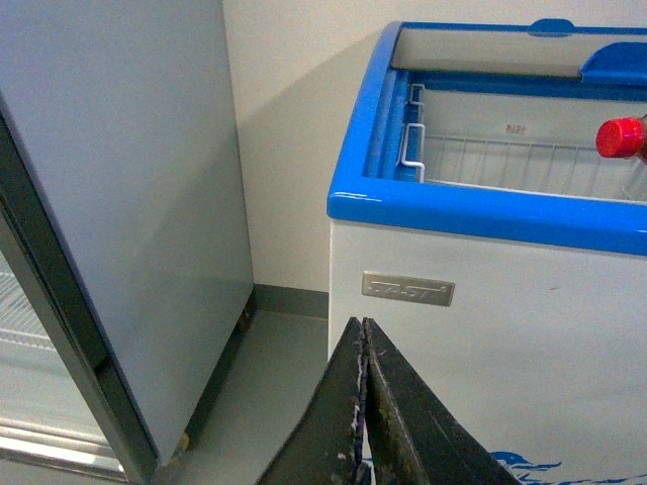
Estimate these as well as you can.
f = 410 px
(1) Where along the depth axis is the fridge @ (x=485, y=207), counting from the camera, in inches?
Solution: Roughly 11 inches from the viewpoint.
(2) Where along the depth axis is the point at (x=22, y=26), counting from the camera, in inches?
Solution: Roughly 15 inches from the viewpoint.
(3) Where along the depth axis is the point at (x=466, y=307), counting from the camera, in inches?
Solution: Roughly 12 inches from the viewpoint.
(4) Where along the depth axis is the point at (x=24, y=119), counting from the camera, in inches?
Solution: Roughly 15 inches from the viewpoint.
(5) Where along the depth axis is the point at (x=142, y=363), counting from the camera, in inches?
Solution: Roughly 25 inches from the viewpoint.
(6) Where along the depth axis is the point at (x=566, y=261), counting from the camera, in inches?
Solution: Roughly 11 inches from the viewpoint.
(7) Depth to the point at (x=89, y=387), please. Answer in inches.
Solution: Around 22 inches.
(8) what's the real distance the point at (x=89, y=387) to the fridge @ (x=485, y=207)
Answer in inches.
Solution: Close to 22 inches.
